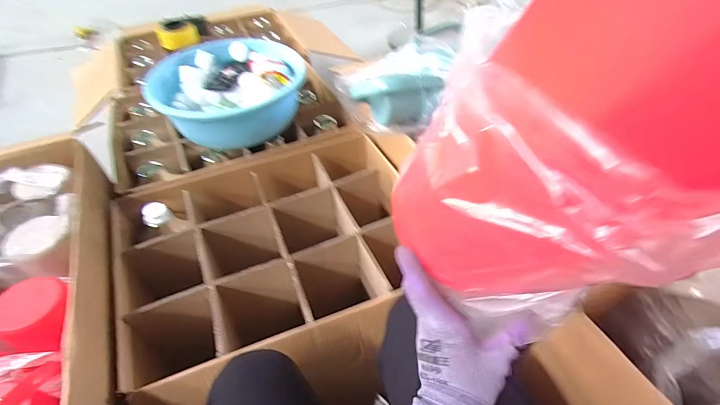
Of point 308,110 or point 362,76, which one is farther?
point 308,110

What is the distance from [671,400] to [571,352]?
11.6 cm

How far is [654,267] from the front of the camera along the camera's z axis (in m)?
0.161

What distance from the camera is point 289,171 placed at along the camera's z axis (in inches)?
38.96

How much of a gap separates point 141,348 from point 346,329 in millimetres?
342

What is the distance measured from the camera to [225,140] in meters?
0.934

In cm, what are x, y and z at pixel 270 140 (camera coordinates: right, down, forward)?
(-22.8, -15.7, 97.8)

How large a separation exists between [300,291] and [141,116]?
0.775m

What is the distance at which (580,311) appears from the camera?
0.549m

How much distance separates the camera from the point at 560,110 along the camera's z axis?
0.561ft

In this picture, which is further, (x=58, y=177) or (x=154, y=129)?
(x=154, y=129)

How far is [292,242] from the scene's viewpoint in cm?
87.4

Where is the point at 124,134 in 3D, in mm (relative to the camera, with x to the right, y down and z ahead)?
(-613, -176, 1003)

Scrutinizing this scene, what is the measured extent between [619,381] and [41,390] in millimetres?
762

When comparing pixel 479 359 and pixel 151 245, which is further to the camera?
pixel 151 245

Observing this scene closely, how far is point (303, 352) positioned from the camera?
2.068 feet

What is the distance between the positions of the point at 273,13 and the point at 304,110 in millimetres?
708

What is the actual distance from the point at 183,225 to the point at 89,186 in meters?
0.191

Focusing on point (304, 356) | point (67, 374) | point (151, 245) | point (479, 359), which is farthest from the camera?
point (151, 245)

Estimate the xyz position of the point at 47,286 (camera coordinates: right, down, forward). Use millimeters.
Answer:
(-522, 140, 642)

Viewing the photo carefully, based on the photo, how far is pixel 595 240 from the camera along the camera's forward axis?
179 mm

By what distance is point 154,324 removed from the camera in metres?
0.659

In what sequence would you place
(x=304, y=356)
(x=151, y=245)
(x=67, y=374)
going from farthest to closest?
(x=151, y=245) → (x=304, y=356) → (x=67, y=374)
